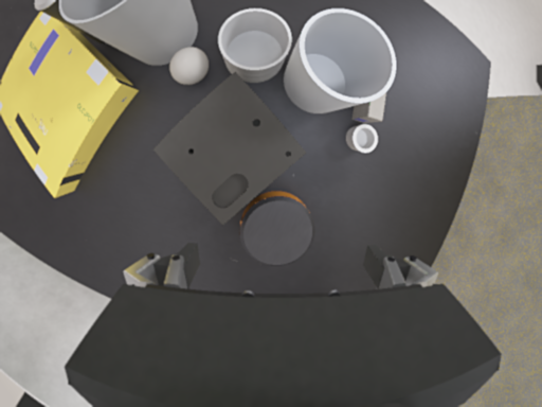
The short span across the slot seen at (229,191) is 0.02 m.
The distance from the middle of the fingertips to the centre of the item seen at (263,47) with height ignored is 0.17 m.
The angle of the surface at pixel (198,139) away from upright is 90 degrees.
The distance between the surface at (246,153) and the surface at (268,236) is 0.10 m.
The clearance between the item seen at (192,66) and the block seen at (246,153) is 0.03 m.
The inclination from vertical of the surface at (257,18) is 1 degree.
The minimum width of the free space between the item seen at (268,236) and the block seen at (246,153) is 0.01 m.
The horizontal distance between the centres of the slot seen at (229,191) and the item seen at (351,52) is 0.16 m.
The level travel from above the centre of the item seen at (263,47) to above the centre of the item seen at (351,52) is 0.08 m.
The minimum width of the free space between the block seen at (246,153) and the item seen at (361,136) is 0.06 m.
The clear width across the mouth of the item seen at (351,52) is 0.08 m.
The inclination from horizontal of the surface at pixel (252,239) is 0 degrees.
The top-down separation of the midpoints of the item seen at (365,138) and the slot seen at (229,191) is 0.16 m.
